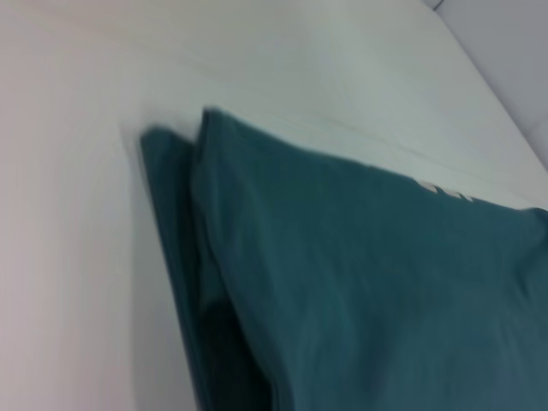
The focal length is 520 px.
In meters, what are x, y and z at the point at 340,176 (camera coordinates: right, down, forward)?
(0.062, -0.028, 0.449)

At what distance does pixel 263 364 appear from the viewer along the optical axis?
278mm

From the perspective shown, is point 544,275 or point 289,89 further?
point 544,275

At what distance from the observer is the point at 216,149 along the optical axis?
0.353 m

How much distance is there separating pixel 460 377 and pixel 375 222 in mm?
134

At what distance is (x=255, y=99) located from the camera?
443mm

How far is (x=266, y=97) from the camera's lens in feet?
1.503

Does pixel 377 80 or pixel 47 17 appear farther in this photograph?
pixel 377 80

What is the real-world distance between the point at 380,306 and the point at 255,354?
127 mm

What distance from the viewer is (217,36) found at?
469 millimetres

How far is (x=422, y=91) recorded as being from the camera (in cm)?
75.9

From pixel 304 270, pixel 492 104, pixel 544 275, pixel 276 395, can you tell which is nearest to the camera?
pixel 276 395

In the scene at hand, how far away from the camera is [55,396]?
210 millimetres

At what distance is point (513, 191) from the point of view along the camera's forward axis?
741mm

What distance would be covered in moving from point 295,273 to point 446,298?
0.561 feet

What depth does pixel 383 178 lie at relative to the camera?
49.9 cm

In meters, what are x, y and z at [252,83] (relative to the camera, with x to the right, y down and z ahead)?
(-0.014, -0.109, 0.456)

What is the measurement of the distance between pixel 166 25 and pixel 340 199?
0.200m

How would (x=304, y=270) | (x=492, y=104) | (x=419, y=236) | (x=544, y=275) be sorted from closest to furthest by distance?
(x=304, y=270) < (x=419, y=236) < (x=544, y=275) < (x=492, y=104)

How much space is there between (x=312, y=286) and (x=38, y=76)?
0.208m

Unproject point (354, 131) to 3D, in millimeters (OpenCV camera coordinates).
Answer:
(87, -78, 527)

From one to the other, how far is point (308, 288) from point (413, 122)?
1.275ft

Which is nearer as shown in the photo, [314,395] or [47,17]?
[314,395]
